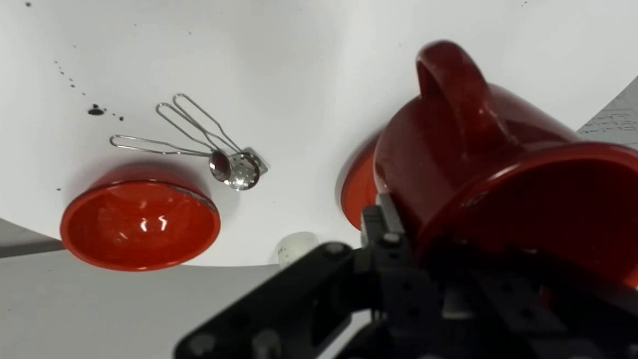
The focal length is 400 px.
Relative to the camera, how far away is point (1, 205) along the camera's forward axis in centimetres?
45.1

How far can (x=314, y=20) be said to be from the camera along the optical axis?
37.1cm

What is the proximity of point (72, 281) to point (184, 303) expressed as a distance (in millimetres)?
213

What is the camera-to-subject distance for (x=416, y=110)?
17.0cm

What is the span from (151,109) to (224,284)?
486 mm

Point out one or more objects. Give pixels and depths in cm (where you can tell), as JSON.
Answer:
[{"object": "translucent cup", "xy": [297, 247]}, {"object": "mug", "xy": [438, 143], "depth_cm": 14.4}]

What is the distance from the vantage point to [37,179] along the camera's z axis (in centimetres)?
43.4

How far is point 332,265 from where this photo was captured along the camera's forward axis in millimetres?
112

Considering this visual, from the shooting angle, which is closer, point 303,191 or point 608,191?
point 608,191

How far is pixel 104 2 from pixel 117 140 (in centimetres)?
14.8

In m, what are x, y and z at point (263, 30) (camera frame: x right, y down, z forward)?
(-0.051, -0.137, 0.366)

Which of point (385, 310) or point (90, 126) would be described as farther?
point (90, 126)

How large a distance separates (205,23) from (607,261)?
334mm

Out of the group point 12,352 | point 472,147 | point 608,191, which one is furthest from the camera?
point 12,352

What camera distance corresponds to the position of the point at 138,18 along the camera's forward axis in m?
0.335

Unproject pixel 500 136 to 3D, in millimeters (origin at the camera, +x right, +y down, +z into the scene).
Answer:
(57, -14, 125)

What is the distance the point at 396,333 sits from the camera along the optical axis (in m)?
0.083

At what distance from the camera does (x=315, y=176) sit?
0.536m
